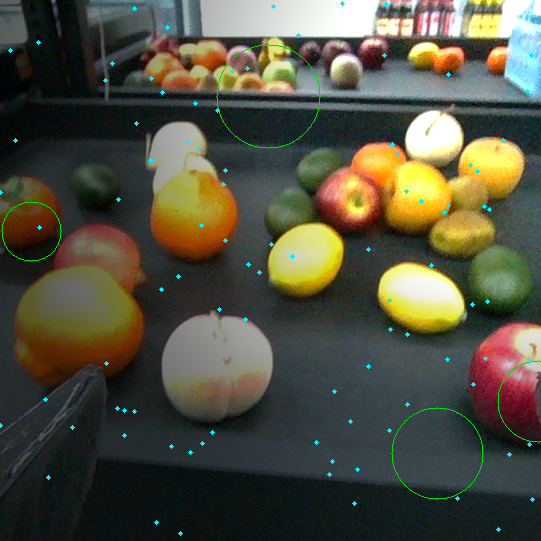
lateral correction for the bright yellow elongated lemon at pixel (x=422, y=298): 0.125 m right
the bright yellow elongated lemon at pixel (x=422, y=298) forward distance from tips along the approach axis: 0.327 m
